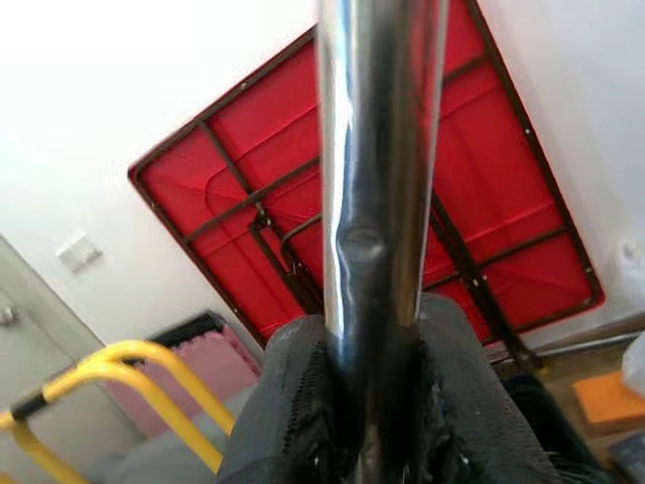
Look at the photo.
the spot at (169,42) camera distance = 90.3 cm
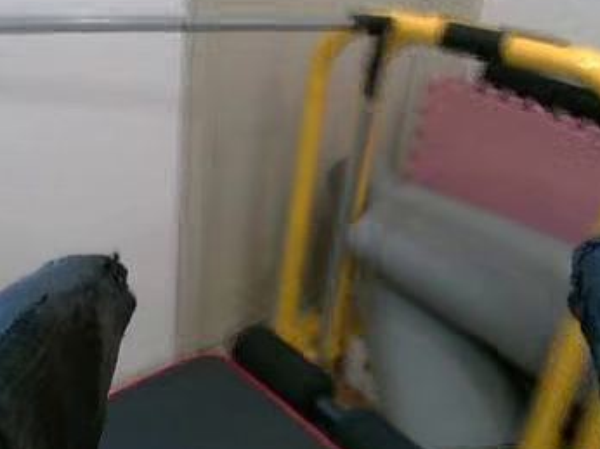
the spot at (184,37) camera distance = 99.9 cm
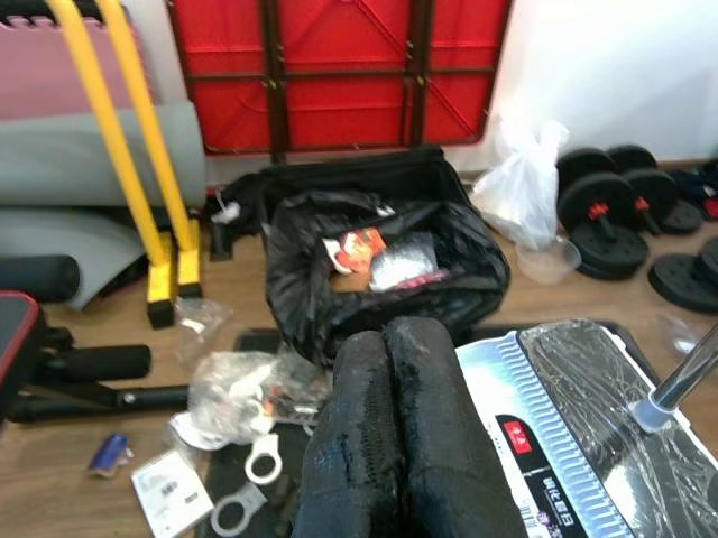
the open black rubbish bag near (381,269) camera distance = 102.9 cm
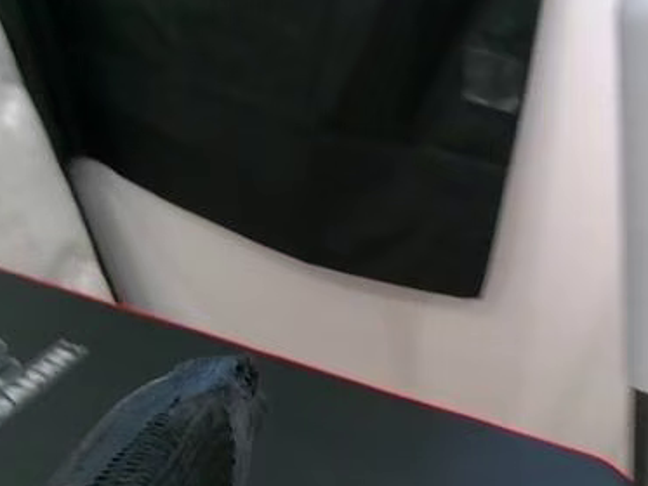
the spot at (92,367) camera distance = 62.0 cm
